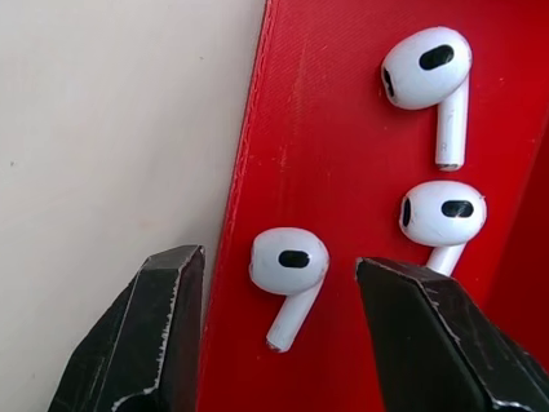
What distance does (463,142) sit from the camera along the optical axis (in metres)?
0.111

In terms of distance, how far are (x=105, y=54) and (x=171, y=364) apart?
0.232ft

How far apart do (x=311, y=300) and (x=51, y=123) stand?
68 mm

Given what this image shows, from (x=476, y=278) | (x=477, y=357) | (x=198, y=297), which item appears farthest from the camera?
(x=476, y=278)

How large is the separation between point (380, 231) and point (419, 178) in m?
0.015

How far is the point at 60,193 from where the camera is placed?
109 mm

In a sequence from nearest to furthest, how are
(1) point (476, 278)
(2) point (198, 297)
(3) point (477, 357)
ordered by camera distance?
(3) point (477, 357), (2) point (198, 297), (1) point (476, 278)

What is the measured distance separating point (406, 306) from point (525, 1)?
71 millimetres

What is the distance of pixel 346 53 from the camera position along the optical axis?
11.0 cm

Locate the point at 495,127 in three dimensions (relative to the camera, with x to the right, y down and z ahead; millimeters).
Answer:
(49, -18, 118)

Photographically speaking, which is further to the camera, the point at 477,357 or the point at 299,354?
the point at 299,354

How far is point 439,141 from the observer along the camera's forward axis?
11.1 centimetres

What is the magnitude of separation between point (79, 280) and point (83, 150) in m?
0.030

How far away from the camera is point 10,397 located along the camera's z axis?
115 millimetres

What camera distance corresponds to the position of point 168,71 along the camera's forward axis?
0.357 ft

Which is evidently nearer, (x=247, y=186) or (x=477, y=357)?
(x=477, y=357)

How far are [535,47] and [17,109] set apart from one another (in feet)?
0.367

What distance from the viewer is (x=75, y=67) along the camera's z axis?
4.18 inches

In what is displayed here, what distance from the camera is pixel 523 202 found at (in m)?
0.121

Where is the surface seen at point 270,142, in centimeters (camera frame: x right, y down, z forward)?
(-0.1, -1.4, 11.2)

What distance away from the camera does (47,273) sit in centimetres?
11.2

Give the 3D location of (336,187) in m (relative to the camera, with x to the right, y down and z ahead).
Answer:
(0.014, -0.004, 0.115)
